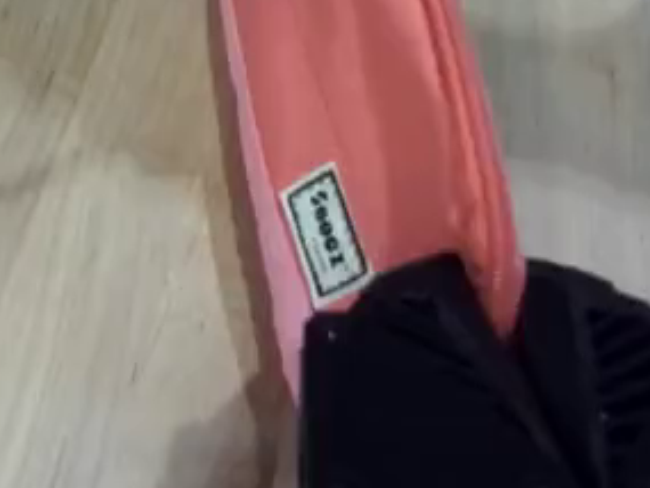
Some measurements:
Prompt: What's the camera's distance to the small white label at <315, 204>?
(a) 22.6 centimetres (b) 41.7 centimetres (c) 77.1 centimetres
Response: a

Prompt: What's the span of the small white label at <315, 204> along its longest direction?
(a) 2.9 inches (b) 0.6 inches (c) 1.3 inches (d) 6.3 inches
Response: c

